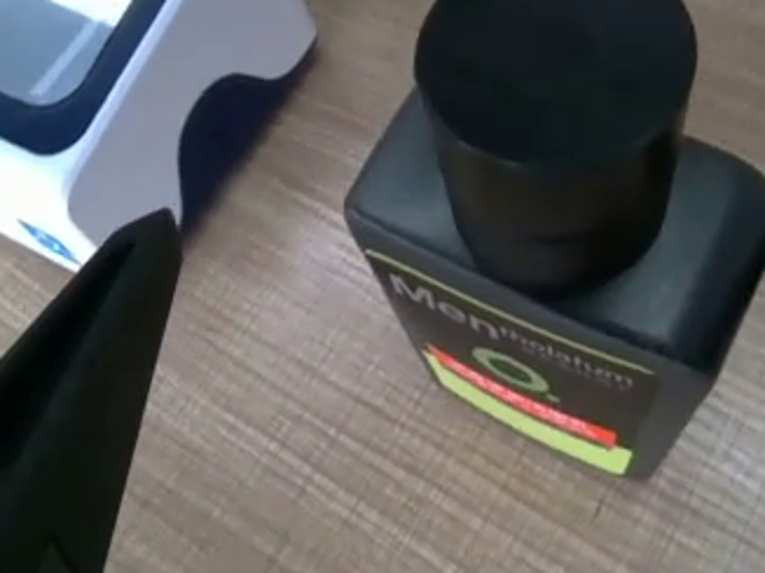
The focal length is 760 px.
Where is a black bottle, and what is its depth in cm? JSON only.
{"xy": [562, 228], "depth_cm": 9.6}
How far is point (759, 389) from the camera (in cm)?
20.8
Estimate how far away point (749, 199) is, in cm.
11.4
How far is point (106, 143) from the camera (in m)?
0.199
